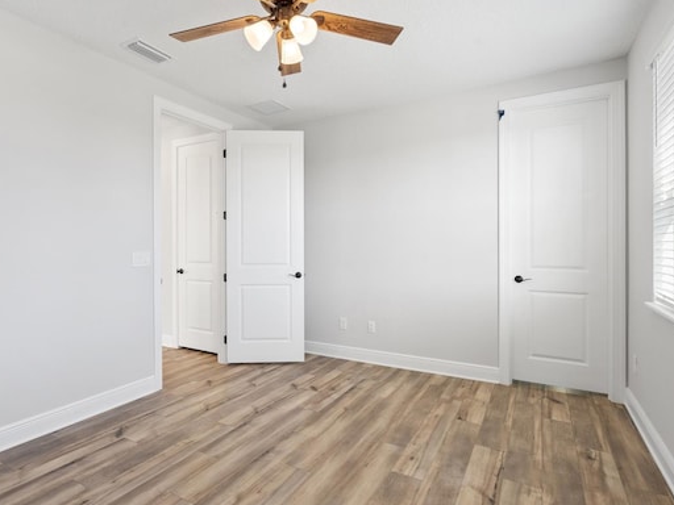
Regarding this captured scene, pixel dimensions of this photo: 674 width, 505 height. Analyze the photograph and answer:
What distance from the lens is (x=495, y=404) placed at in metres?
3.09

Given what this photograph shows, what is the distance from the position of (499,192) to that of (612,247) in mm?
917

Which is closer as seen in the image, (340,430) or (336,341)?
(340,430)

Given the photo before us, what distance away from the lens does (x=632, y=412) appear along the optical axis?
9.52 ft

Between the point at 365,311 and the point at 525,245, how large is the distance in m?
1.62

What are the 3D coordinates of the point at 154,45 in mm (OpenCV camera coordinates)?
(-1277, -1444, 2691)

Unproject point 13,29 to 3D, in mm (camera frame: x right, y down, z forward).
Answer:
(-1966, -1355, 2273)

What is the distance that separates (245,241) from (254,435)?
2.07 meters

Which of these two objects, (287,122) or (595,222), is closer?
(595,222)

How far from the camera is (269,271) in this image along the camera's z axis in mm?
4060

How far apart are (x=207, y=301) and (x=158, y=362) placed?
4.02 ft

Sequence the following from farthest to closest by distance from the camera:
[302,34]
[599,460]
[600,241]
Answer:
[600,241], [599,460], [302,34]

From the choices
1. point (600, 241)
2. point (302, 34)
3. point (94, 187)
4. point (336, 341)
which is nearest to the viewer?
point (302, 34)

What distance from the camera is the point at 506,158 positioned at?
3545 millimetres

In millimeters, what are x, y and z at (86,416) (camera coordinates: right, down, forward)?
(-1769, 1155, 2633)

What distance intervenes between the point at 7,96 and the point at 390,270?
3.30m

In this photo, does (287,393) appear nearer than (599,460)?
No

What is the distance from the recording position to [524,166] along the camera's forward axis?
3511 millimetres

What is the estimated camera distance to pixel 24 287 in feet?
7.55

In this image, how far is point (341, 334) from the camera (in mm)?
4321

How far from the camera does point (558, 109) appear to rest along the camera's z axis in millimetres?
3409

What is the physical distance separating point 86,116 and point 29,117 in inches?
15.0

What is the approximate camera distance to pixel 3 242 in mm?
2203
